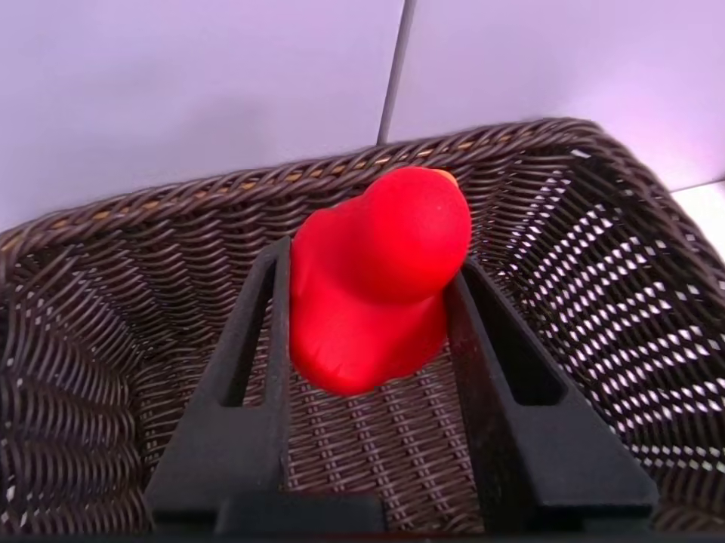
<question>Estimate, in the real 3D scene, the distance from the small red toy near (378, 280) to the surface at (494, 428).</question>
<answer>roughly 3.3 cm</answer>
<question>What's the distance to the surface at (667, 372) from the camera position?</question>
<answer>Its depth is about 23.2 cm.</answer>
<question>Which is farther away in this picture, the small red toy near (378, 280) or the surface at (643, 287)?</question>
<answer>I'd go with the surface at (643, 287).</answer>
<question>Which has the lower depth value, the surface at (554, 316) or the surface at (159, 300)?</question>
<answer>That's the surface at (159, 300).</answer>
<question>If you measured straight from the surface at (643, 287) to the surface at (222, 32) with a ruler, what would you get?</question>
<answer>About 21.2 cm apart.</answer>
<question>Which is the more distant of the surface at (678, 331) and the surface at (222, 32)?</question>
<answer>My answer is the surface at (678, 331).</answer>
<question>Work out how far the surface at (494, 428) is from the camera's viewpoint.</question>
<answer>The depth is 7.6 cm.</answer>
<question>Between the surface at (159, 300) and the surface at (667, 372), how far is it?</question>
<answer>Best guess: 24.1 cm.</answer>
